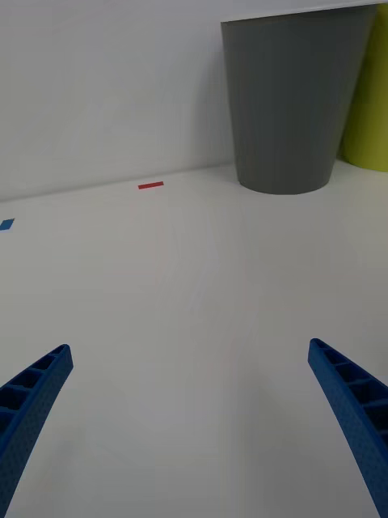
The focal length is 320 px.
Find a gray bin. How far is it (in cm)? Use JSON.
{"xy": [290, 95], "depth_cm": 40.3}
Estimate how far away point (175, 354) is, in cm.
26.2
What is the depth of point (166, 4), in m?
0.47
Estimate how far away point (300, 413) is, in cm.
21.2
